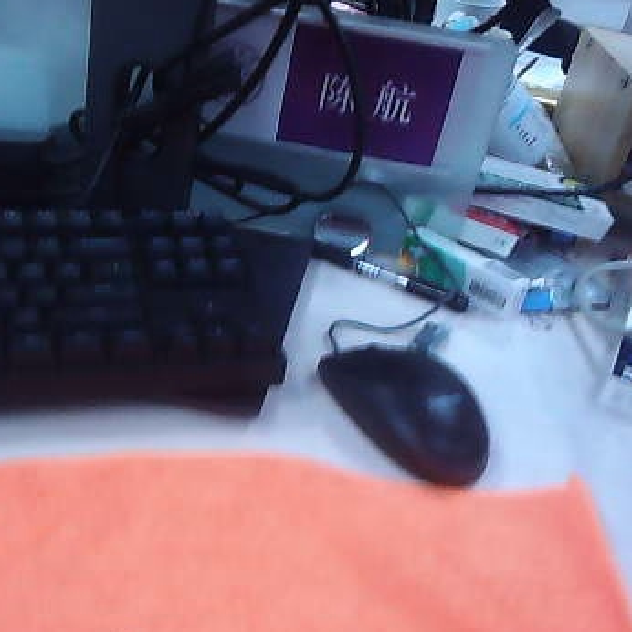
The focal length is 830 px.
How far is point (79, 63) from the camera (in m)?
0.57
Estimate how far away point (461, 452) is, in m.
0.41
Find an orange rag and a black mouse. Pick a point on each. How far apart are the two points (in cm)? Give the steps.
Orange rag: at (347, 614), depth ≈ 34.0 cm
Black mouse: at (413, 404), depth ≈ 41.6 cm
Offset across the image ≈ 9.0 cm
Depth offset = 41.6 - 34.0 = 7.6 cm
Straight-line distance = √(offset across the image² + depth offset²) = √(9.0² + 7.6²) = 11.8 cm
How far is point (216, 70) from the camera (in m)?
0.49
